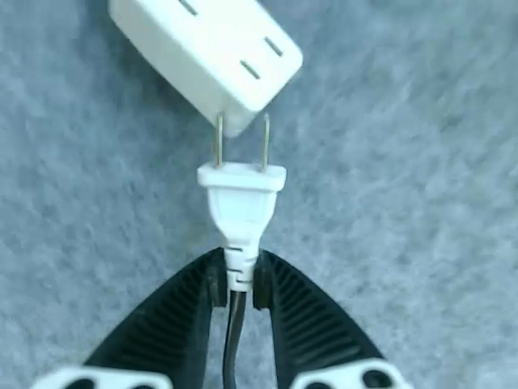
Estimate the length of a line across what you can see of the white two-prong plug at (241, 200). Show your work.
Physical size ≈ 2.1 cm
Opposite edges: (207, 190), (274, 211)
Size in pixels = √((274 − 207)² + (211 − 190)²) = 70 px
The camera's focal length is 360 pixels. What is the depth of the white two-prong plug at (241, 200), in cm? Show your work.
Distance = focal length × physical size ÷ size in pixels = 360 × 2.1 ÷ 70 = 10.8 cm
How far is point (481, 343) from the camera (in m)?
0.150
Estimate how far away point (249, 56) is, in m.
0.102
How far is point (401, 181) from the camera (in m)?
0.133
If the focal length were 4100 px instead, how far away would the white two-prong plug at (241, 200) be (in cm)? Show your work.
Distance = focal length × physical size ÷ size in pixels = 4100 × 2.1 ÷ 70 = 123.0 cm
